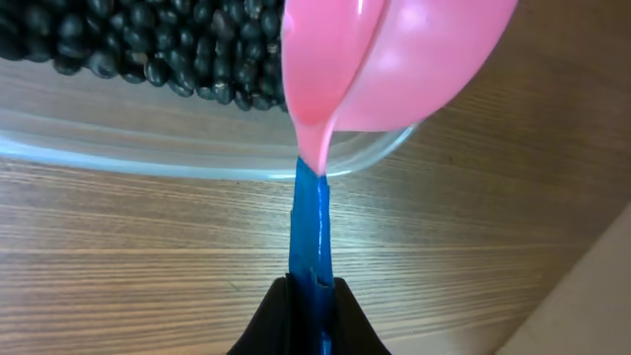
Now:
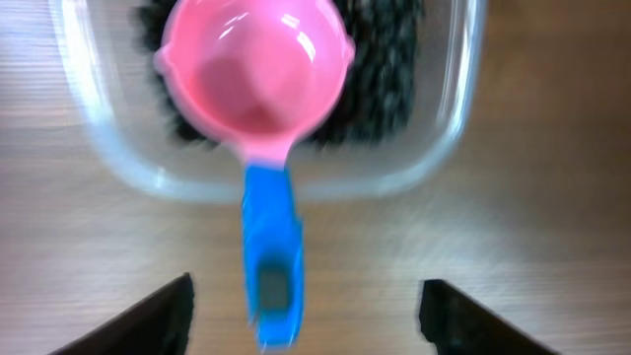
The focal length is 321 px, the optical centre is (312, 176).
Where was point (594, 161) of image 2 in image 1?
[482, 161]
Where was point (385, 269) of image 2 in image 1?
[281, 245]
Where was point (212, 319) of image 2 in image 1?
[54, 298]
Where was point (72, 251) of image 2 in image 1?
out of view
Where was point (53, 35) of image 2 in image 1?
out of view
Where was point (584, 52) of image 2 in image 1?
[506, 59]
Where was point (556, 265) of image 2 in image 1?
[430, 246]
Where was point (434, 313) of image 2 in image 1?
on the gripper
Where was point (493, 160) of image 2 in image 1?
[407, 147]
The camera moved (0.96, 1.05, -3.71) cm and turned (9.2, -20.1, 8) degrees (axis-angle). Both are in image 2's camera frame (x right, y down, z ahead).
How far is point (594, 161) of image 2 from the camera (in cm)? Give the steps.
Match in image 1: (482, 161)
Lens distortion: small
Without the rotation = (482, 161) rotated by (-9.2, 20.1, -8) degrees = (666, 176)
Shift in x = 666 − 594 = 72 px
Pixels from centre = 666 − 312 = 354 px
Depth = (focal length × move right − pixels from centre × move ahead) / shift = (321 × 0.96 − 354 × (-3.71)) / 72 = (308.16 − (-1313.34)) / 72 = 1621.5 / 72 = 22.5 cm
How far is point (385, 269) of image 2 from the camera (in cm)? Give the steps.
Match in image 1: (281, 245)
Lens distortion: small
Without the rotation = (281, 245) rotated by (-9.2, 20.1, -8) degrees = (412, 301)
Shift in y = 301 − 269 = 32 px
Pixels from centre = 301 − 176 = 125 px
Depth = (focal length × move down − pixels from centre × move ahead) / shift = (321 × 1.05 − 125 × (-3.71)) / 32 = (337.05 − (-463.75)) / 32 = 800.8 / 32 = 25.0 cm
